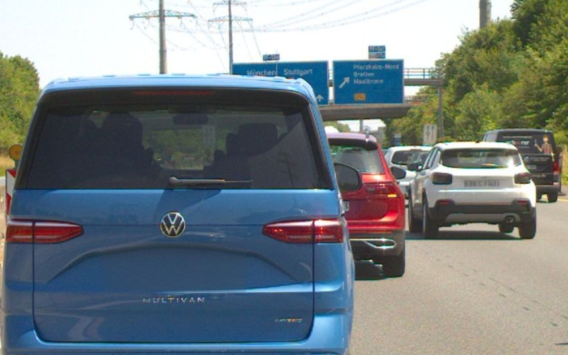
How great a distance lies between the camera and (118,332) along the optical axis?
11.5 meters

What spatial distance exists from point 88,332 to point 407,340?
612cm

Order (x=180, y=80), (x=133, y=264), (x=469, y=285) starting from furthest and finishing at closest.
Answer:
(x=469, y=285) → (x=180, y=80) → (x=133, y=264)

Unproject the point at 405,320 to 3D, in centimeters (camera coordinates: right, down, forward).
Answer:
(103, 120, 1917)

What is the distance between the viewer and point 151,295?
1152cm

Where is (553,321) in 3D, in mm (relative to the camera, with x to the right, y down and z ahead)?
(2258, 1199, 18999)

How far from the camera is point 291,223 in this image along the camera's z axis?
454 inches

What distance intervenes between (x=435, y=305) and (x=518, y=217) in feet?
47.0

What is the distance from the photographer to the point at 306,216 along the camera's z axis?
11560 millimetres

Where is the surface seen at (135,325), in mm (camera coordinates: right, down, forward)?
(-753, 748, 11513)

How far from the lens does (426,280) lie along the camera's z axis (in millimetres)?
24703

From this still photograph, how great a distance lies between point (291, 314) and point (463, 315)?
27.6 feet

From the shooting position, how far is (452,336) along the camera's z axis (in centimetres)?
1773

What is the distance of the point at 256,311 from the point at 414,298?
10140mm

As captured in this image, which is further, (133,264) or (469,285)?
(469,285)

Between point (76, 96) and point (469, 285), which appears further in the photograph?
point (469, 285)

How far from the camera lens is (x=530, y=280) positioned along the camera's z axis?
2478 centimetres

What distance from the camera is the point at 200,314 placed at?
1153 centimetres

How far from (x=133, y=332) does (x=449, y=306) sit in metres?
9.65

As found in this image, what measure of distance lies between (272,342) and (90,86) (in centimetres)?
165

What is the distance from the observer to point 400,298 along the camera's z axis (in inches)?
850

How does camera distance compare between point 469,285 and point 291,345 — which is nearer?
point 291,345

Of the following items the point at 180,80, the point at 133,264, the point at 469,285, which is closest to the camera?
the point at 133,264
